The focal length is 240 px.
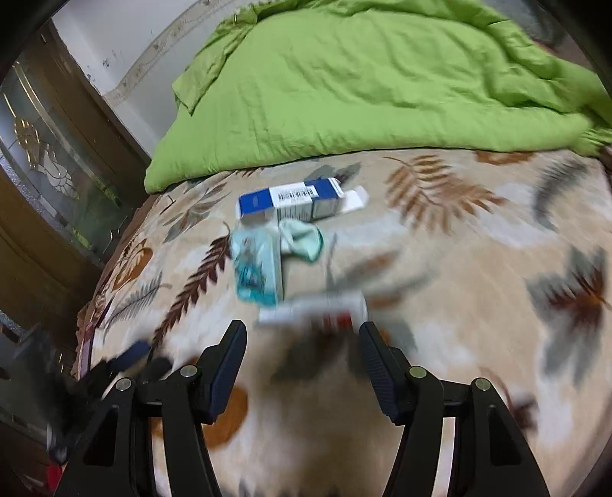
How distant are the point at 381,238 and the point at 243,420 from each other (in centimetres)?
21.7

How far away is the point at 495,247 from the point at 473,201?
0.195 ft

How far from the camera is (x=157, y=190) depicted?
585mm

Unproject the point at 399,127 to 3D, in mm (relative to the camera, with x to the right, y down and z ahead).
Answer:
(144, -202, 283)

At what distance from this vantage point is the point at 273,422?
160 mm

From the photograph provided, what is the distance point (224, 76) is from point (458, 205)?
526 mm

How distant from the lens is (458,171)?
0.759 feet

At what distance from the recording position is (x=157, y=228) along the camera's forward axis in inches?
18.27

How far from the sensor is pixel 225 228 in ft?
1.144

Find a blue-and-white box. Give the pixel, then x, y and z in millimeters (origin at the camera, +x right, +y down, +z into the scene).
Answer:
(295, 199), at (-7, -66, 232)

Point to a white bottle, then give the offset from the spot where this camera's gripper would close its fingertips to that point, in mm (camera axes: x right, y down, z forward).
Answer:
[312,310], offset (7, 0, 57)

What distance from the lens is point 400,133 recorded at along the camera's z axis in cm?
28.3

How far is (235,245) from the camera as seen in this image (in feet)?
0.744

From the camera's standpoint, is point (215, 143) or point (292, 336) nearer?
point (292, 336)

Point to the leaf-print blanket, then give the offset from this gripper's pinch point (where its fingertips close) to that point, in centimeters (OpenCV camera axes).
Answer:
(459, 245), offset (13.8, -5.3, 4.5)

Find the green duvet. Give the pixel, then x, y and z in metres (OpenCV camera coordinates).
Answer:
(363, 84), at (0.107, -0.310, 0.307)

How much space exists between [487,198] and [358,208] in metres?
0.152

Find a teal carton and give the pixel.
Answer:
(256, 268)

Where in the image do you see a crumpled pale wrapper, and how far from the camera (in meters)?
(302, 239), 0.227 meters

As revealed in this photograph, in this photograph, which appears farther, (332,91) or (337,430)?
(332,91)

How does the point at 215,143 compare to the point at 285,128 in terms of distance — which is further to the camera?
the point at 215,143

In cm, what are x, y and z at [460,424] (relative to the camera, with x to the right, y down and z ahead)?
(5.7, 5.8, 5.5)

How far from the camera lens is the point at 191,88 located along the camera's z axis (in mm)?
421
